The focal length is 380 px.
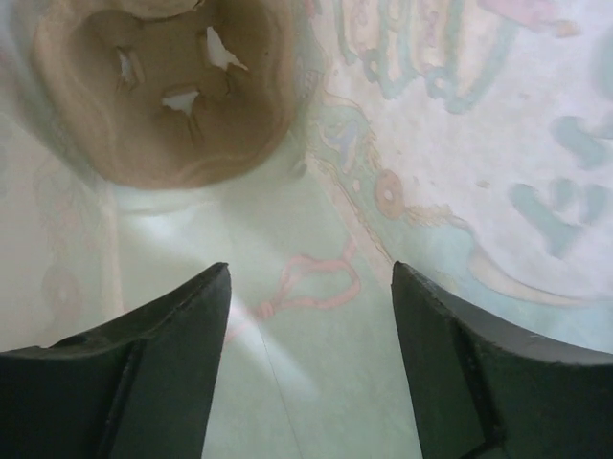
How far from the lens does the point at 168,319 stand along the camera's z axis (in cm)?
9.4

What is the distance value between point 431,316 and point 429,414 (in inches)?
1.08

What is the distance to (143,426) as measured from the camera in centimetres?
7.4

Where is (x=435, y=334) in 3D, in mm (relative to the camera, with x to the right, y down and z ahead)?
(31, 26, 97)

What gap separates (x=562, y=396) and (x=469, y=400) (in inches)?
1.16

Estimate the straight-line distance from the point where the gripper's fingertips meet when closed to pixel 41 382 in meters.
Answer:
0.108

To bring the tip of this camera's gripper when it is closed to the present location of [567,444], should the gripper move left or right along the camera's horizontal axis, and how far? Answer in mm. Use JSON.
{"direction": "right", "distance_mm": 37}

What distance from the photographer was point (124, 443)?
0.070 metres

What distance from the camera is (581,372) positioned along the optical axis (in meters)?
0.045

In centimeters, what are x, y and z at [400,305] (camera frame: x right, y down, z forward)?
(3.1, 2.5, 13.6)

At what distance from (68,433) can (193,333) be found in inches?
1.90

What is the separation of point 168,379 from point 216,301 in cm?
4.4

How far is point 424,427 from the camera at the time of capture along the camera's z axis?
0.107m

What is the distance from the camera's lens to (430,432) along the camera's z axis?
0.102 m

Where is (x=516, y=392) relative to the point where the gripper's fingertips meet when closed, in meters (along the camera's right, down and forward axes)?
(0.033, 0.007, -0.091)

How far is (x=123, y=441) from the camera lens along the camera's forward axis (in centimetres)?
6.9

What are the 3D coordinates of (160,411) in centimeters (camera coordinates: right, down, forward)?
(-3.4, 3.9, 8.3)

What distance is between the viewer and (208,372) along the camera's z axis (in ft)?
0.390

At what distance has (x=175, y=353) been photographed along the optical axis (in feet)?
0.300

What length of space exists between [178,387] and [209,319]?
29 millimetres

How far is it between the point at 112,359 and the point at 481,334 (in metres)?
0.074
